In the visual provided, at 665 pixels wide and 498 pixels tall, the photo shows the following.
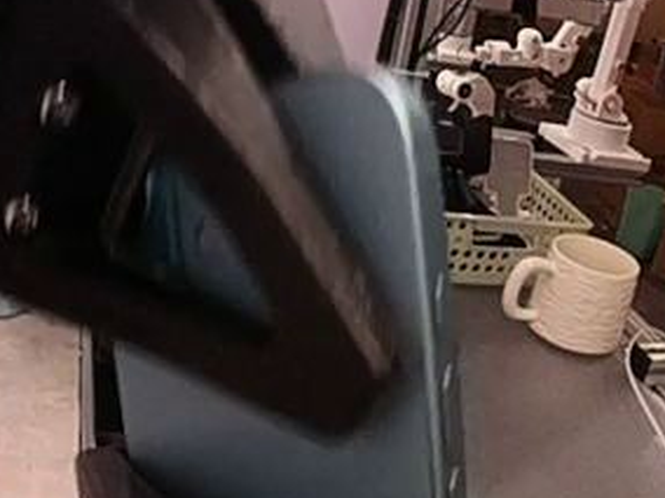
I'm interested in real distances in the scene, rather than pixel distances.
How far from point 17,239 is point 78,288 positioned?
0.043 feet

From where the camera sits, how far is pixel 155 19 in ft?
0.350

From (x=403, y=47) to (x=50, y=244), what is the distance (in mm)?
689

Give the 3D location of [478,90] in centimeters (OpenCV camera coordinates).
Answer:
(23.0, -24.5, 126.1)

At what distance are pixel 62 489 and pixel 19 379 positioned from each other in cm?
12.2

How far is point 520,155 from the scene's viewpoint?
3.120ft

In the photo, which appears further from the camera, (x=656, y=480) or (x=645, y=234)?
(x=645, y=234)

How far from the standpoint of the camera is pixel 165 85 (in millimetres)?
105

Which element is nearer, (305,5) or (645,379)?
(305,5)

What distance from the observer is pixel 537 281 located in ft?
2.571

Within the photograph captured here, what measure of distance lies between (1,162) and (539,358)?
68.8 centimetres

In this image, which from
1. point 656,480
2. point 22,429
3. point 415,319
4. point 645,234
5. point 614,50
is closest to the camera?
point 415,319

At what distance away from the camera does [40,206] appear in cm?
12.4

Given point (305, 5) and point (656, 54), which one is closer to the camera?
point (305, 5)

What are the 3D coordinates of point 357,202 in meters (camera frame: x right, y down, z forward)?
(0.003, -0.006, 0.107)

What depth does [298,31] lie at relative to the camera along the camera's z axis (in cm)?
12.8

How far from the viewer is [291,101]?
0.364ft

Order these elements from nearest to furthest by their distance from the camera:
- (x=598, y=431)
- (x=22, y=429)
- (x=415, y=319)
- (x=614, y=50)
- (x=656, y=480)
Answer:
(x=415, y=319)
(x=22, y=429)
(x=656, y=480)
(x=598, y=431)
(x=614, y=50)

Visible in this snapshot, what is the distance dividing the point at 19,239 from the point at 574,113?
4.410 ft

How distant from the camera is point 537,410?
0.673 metres

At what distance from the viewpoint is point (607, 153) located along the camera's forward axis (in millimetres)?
1331

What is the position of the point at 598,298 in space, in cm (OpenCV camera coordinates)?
(24.9, 4.6, 74.9)
